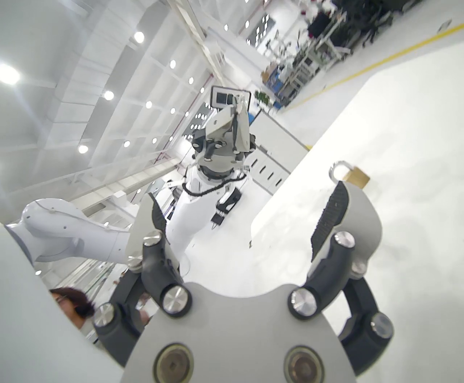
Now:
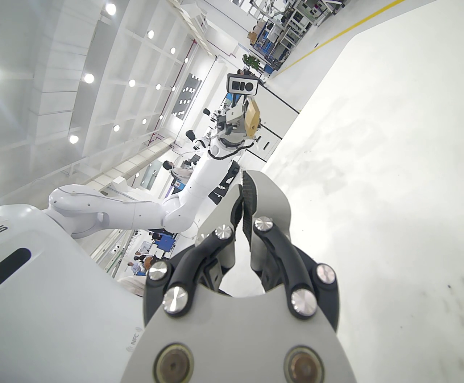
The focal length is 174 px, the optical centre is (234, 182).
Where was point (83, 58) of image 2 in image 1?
[106, 77]
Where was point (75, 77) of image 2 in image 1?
[96, 93]
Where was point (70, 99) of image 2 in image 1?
[87, 112]
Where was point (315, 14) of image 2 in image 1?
[325, 60]
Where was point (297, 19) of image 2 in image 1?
[307, 63]
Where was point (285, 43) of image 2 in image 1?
[294, 83]
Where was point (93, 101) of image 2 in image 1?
[109, 117]
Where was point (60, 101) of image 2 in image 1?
[77, 112]
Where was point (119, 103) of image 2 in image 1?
[133, 122]
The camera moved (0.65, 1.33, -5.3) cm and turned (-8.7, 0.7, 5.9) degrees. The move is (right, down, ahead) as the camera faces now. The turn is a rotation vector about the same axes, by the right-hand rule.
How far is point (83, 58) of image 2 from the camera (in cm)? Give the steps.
Same point in image 1: (106, 77)
Lens distortion: too large to triangulate
Depth ≈ 265.7 cm
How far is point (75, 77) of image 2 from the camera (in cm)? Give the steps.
Same point in image 1: (96, 93)
Lens distortion: too large to triangulate
Depth ≈ 271.4 cm
